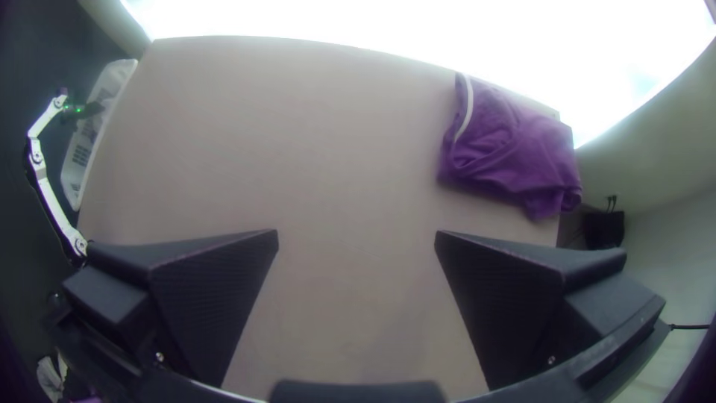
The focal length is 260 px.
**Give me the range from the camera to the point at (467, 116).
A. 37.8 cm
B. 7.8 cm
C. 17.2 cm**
A.

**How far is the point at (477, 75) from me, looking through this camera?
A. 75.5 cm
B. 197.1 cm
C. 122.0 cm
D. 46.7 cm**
D.

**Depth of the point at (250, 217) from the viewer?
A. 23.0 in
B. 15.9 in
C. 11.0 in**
B.

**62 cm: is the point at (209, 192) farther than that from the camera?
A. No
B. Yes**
A.

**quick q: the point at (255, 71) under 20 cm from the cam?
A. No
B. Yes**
A.

